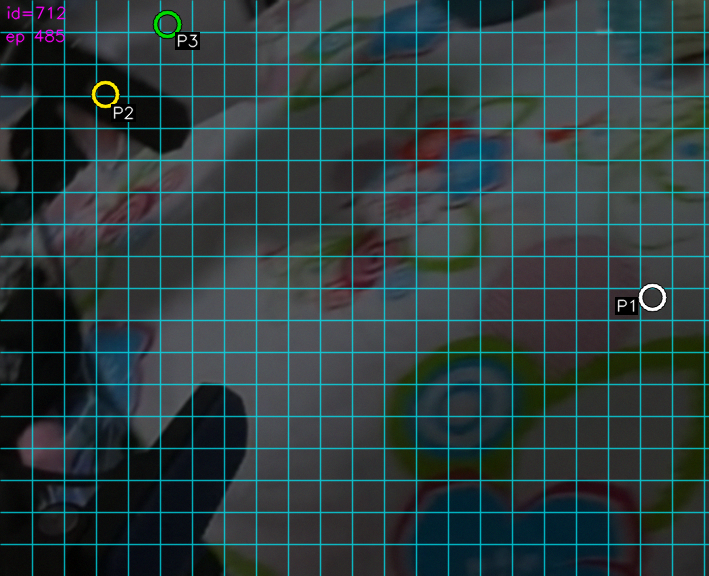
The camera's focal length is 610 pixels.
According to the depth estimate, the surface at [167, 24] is 18.8 centimetres from the camera.
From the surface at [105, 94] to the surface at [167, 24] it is 3.8 centimetres.
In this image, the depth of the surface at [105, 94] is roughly 16.9 centimetres.
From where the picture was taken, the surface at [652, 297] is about 17.9 centimetres away.
